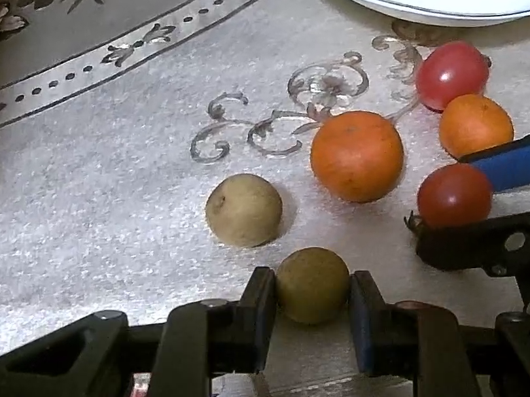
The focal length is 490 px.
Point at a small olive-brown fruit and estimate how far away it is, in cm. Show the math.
Location: (312, 284)
Endpoints: (310, 247), (316, 325)
Span in pixels = sqrt((316 - 310)^2 + (325 - 247)^2) = 78 px
Actual span ≈ 2.5 cm
Distance from the camera = focal length * actual span / span in pixels = 490 * 2.5 / 78 = 15.7 cm
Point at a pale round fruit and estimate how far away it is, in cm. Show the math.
Location: (243, 209)
Endpoints: (205, 210), (283, 210)
Span in pixels = 283 - 205 = 78 px
Actual span ≈ 2.7 cm
Distance from the camera = focal length * actual span / span in pixels = 490 * 2.7 / 78 = 17.0 cm
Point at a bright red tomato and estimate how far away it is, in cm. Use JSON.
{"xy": [453, 75], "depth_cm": 19.7}
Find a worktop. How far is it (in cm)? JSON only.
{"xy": [60, 184], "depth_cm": 19.4}
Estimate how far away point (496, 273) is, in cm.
14.3
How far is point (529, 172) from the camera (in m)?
0.16
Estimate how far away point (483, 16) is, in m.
0.21
